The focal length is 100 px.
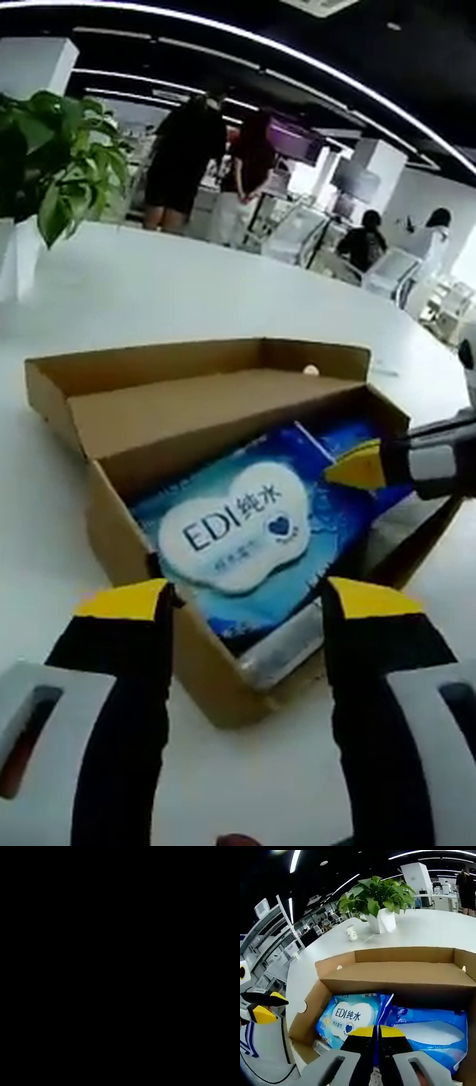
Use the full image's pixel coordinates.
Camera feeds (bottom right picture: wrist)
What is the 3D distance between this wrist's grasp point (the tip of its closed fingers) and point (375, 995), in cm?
3.9

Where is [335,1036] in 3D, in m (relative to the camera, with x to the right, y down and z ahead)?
(-0.045, 0.117, 0.151)

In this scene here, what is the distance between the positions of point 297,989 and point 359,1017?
1.457 ft

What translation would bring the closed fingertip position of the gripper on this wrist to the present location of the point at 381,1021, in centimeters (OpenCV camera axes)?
(-0.6, 0.1, -0.7)

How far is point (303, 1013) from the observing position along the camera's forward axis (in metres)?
0.179

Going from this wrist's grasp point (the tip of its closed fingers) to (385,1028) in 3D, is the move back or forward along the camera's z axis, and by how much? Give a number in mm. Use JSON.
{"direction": "back", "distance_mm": 31}

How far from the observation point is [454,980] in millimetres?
90

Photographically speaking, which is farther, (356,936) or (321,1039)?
(356,936)

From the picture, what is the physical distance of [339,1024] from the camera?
158 mm

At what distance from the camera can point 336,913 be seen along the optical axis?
5.037 metres

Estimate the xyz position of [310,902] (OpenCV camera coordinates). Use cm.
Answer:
(-279.1, -359.6, 450.9)

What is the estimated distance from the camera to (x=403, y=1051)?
4.9cm

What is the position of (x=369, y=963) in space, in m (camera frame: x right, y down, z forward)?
(0.032, -0.013, 0.288)

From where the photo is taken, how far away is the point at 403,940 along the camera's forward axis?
14.80 inches

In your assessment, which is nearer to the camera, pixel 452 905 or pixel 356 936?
pixel 356 936

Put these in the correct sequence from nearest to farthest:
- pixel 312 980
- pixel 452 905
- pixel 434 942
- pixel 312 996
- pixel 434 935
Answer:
pixel 312 996 → pixel 434 942 → pixel 434 935 → pixel 312 980 → pixel 452 905

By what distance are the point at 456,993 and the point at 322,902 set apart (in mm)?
6517

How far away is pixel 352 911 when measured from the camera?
45.3 cm

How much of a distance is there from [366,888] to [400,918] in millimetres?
417

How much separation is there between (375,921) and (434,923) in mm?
310

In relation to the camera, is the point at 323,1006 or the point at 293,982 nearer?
the point at 323,1006

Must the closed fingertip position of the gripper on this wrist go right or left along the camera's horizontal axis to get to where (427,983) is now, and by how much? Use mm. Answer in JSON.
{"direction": "right", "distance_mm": 48}

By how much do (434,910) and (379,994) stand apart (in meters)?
0.882

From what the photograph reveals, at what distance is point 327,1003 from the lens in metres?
0.231

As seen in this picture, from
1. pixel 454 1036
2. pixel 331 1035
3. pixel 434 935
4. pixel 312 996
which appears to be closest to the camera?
pixel 454 1036

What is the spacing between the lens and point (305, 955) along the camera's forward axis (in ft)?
3.119

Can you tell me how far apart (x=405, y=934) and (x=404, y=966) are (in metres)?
0.282
